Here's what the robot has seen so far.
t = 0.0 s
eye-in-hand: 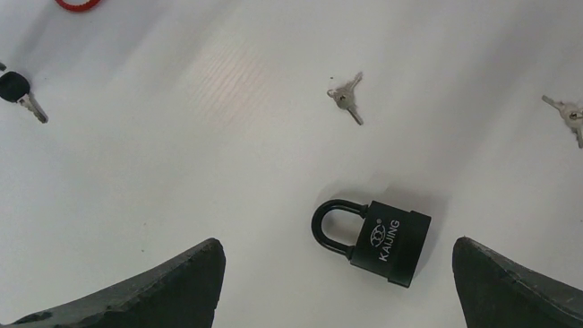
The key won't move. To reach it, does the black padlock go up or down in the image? up
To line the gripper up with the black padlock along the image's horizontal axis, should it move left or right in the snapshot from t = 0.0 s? right
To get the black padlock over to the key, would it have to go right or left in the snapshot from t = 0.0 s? left
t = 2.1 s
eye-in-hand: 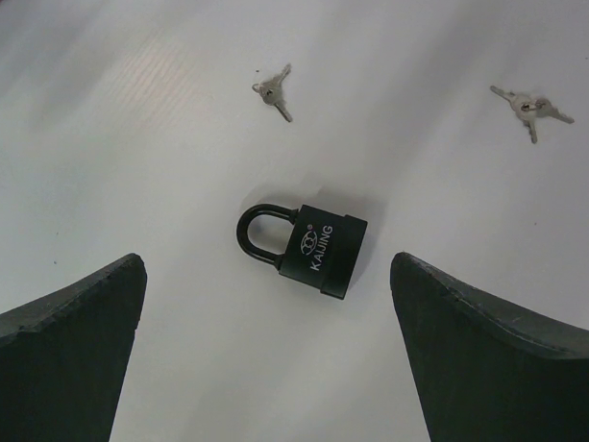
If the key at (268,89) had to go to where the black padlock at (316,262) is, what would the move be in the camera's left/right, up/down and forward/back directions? 3.2 centimeters to the right / 13.3 centimeters down / 5.4 centimeters back
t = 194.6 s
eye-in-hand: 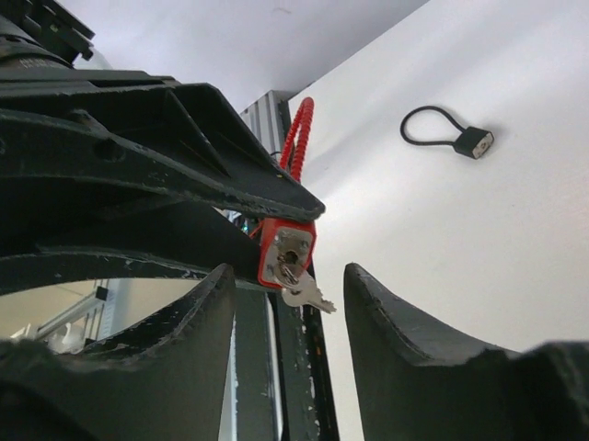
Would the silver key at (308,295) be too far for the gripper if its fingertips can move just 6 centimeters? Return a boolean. false
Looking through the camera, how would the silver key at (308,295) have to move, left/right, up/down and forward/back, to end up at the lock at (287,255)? 0.9 centimeters to the left / 1.7 centimeters up / 0.9 centimeters back
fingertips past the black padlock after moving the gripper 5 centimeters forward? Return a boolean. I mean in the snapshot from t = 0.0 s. false
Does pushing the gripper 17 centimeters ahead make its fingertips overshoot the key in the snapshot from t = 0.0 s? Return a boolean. false
